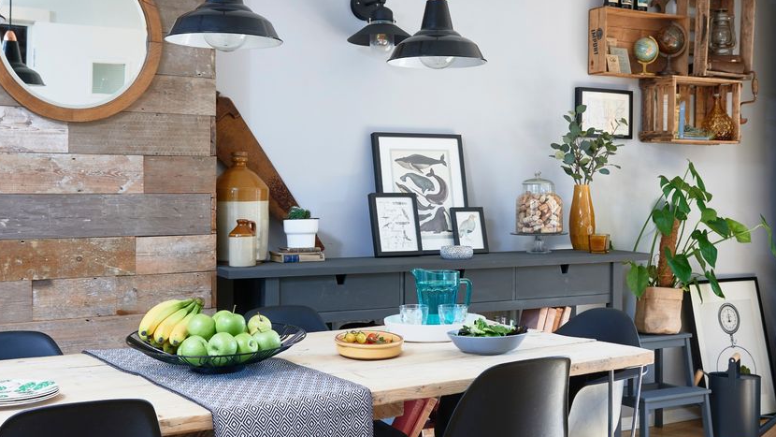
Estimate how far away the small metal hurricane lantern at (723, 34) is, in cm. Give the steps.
Edges: (723, 8), (722, 55)
True size ≈ 24.6 cm
Apparent size = √((723 - 722)² + (55 - 8)²) = 47 px
Focal length ≈ 980 px
Depth = focal length × true size / apparent size = 980 × 24.6 / 47 = 512.9 cm
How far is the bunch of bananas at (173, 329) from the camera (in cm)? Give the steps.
Edges: (198, 298), (165, 352)
True size ≈ 15.5 cm
Apparent size = √((198 - 165)² + (352 - 298)²) = 63 px
Depth = focal length × true size / apparent size = 980 × 15.5 / 63 = 241.1 cm
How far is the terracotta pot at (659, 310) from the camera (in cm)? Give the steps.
Edges: (635, 310), (682, 310)
True size ≈ 23.1 cm
Apparent size = 682 - 635 = 47 px
Depth = focal length × true size / apparent size = 980 × 23.1 / 47 = 481.7 cm
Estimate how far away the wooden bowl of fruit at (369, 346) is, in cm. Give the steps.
Edges: (334, 344), (403, 344)
True size ≈ 18.0 cm
Apparent size = 403 - 334 = 69 px
Depth = focal length × true size / apparent size = 980 × 18.0 / 69 = 255.7 cm
